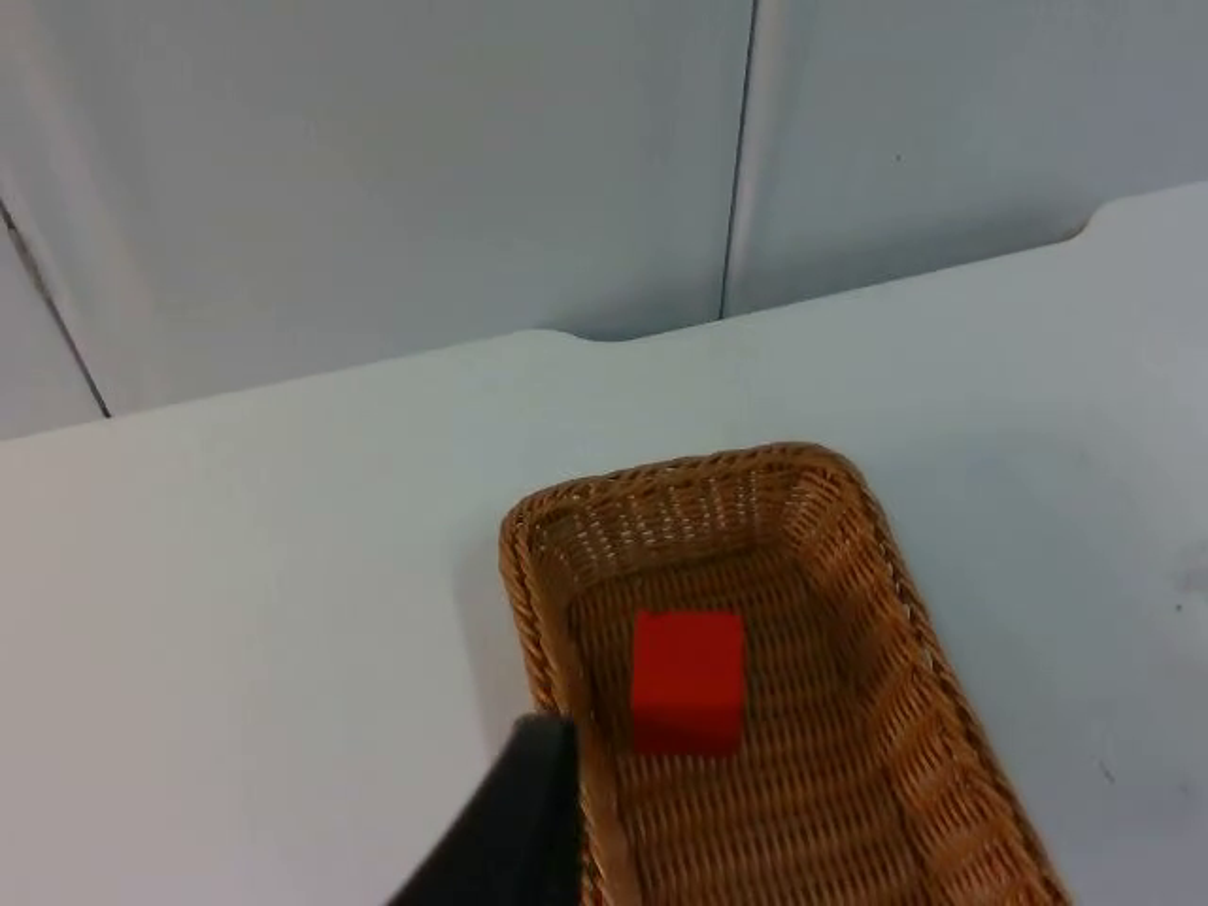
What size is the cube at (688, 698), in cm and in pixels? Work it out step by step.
Real span ≈ 6.8 cm
Edges: (688, 610), (688, 755)
Apparent span = 755 − 610 = 145 px
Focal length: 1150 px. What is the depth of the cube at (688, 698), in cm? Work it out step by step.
Distance = focal length × real span / apparent span = 1150 × 6.8 / 145 = 53.9 cm
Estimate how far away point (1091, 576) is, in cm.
63.1
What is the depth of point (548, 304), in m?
0.74
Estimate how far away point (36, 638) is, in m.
0.60
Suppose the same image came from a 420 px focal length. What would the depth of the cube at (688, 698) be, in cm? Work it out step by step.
Distance = focal length × real span / apparent span = 420 × 6.8 / 145 = 19.7 cm
